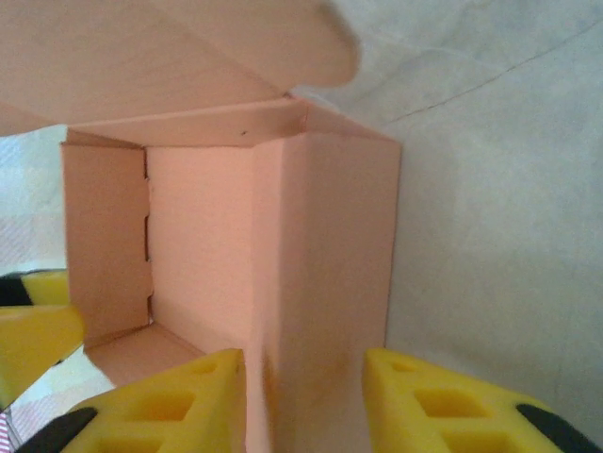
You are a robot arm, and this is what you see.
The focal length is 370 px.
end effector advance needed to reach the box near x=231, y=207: 6.7 cm.
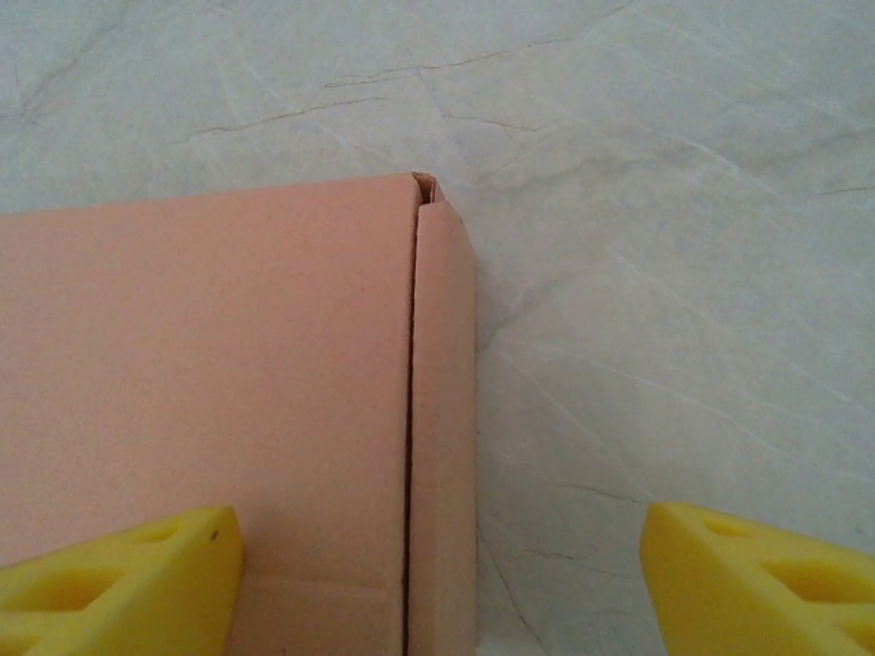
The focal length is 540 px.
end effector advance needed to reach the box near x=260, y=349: 2.5 cm.
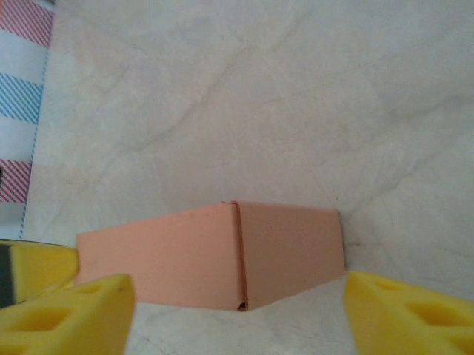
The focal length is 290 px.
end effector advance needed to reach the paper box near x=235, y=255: 1.6 cm.
